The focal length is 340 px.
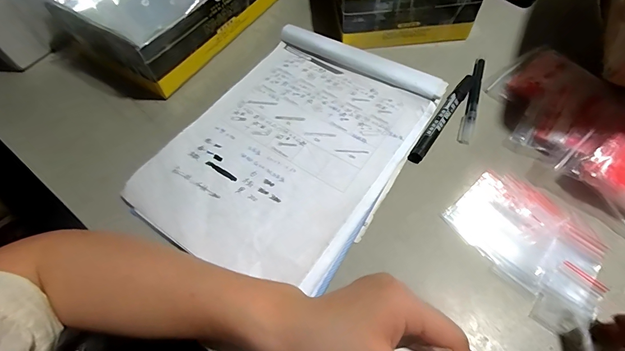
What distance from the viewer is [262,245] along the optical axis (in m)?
0.321

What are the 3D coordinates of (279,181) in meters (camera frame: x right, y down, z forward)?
(-0.034, 0.006, 0.354)

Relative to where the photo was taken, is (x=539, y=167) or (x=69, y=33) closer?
(x=539, y=167)

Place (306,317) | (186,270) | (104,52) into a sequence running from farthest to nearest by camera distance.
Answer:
(104,52) > (186,270) > (306,317)

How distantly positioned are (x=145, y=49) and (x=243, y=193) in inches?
7.41

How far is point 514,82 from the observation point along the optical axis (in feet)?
1.313

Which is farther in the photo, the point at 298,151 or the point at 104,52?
the point at 104,52

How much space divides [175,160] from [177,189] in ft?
0.115

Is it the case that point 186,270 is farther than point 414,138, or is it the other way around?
point 414,138

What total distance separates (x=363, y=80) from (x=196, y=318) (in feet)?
1.021

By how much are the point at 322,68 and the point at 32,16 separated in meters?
0.377

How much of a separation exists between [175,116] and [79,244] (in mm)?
179

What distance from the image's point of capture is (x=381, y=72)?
417 mm

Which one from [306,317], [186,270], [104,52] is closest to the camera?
[306,317]

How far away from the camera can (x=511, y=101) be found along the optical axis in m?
0.393

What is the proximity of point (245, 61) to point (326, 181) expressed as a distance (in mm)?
218

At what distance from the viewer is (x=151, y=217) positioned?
338 mm

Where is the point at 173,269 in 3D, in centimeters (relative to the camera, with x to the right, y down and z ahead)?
(-10.7, 7.2, 26.3)

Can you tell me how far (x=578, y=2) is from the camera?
0.486 meters

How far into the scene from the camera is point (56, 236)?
0.927ft

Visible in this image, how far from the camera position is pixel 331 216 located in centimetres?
32.9

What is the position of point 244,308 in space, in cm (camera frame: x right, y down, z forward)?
(-4.7, 9.3, 24.0)

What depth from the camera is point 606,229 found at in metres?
0.322
